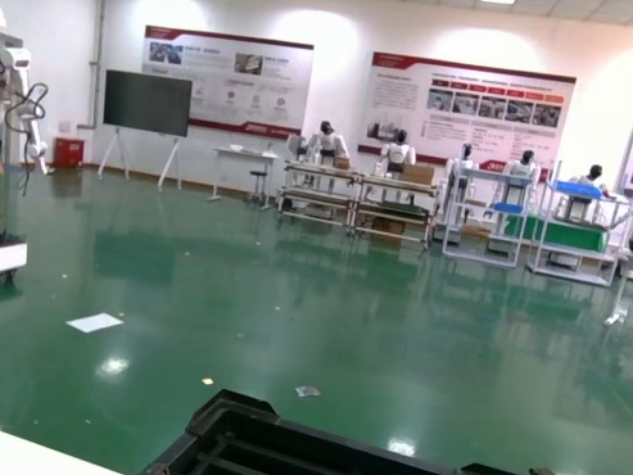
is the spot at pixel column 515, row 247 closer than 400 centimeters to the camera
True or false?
false
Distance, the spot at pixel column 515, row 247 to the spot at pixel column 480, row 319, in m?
~2.566 meters
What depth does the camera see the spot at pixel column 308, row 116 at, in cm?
~720.4 centimeters
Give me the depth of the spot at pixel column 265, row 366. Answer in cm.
~255.4 centimeters
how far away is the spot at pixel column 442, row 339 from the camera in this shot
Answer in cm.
~337.4 centimeters
